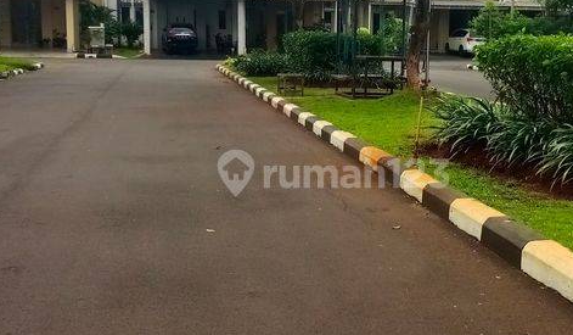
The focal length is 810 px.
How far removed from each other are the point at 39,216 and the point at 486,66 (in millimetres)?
5321

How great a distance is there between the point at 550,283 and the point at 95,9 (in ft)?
133

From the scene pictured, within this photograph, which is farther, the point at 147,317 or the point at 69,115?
the point at 69,115

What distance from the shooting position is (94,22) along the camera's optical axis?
42.6 m

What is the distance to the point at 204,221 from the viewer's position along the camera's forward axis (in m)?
6.51

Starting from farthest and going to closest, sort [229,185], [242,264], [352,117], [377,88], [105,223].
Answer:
[377,88] > [352,117] > [229,185] > [105,223] > [242,264]

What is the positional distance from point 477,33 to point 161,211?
102ft

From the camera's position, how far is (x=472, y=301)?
4624 millimetres

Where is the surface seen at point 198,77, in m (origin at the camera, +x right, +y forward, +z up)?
(-2.70, 25.31, 2.78)

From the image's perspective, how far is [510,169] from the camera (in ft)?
26.0

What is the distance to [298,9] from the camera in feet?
80.7

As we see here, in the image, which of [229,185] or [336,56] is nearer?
[229,185]

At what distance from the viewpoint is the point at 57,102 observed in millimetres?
16567

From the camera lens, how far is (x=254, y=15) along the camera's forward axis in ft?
153

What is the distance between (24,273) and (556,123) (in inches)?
209

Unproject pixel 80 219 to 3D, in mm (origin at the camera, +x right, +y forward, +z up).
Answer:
(-1621, 6512, -414)

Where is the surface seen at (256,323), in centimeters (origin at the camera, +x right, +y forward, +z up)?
(-16, 429, -82)

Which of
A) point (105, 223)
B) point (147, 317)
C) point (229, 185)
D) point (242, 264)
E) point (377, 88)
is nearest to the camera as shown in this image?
point (147, 317)

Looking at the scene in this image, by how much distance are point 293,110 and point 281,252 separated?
8.49m

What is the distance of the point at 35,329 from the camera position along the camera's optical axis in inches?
165

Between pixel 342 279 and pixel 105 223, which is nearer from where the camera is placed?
pixel 342 279

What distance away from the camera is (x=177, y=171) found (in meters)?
8.75

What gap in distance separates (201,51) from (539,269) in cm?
4067
